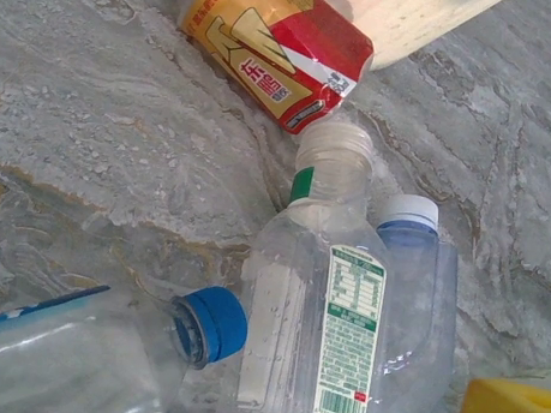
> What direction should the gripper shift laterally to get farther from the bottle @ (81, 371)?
right
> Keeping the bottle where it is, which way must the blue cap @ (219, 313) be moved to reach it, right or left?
left
